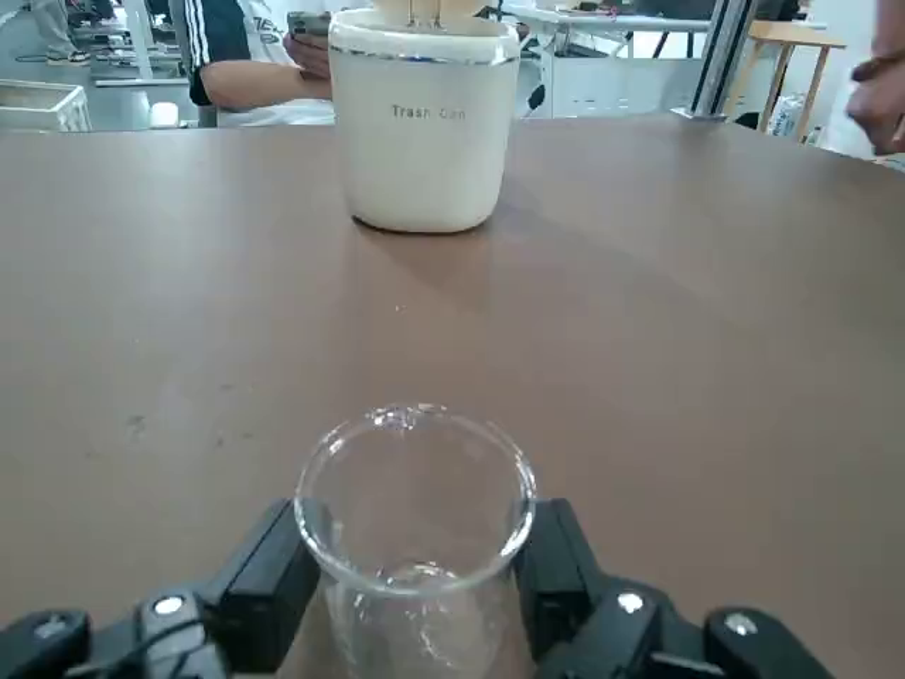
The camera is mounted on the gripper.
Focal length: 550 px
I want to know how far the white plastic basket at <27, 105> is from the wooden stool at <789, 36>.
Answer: Estimated: 258.3cm.
